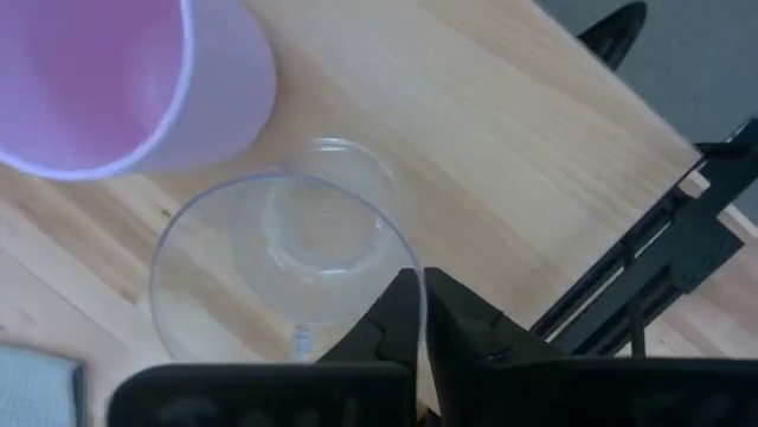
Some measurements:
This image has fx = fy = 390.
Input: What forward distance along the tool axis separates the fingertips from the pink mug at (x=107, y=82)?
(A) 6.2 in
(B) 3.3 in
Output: (B) 3.3 in
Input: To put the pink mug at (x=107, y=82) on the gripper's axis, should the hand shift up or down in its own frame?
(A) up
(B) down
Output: (A) up
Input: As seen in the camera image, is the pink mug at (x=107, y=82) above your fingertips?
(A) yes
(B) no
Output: (A) yes
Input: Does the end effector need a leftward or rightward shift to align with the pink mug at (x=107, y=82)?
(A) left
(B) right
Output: (A) left
